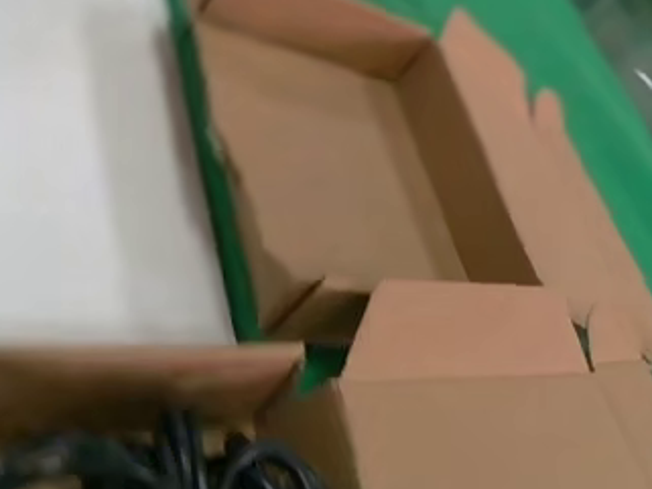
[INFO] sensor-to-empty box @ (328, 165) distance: 520 millimetres
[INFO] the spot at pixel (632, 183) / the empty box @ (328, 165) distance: 403 millimetres
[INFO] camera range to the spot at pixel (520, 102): 709 millimetres
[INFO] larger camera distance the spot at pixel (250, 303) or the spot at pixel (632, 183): The spot at pixel (632, 183)
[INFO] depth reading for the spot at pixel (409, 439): 363 millimetres
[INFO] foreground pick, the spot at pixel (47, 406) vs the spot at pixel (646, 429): The spot at pixel (47, 406)
